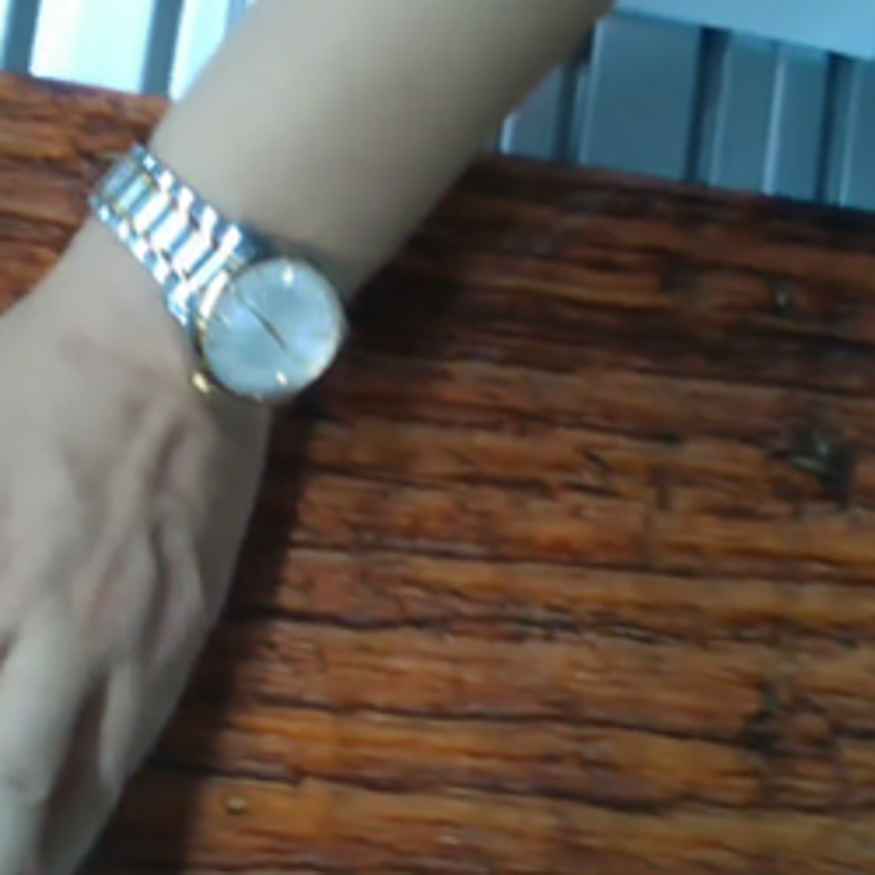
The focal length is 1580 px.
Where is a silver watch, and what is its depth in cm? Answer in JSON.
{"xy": [253, 299], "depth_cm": 36.4}
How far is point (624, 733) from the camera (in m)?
0.44
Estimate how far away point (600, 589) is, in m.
0.45
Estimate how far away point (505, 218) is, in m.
0.46
